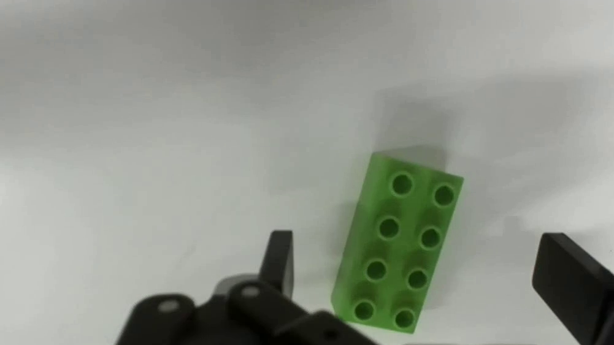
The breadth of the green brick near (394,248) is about 0.038 meters.
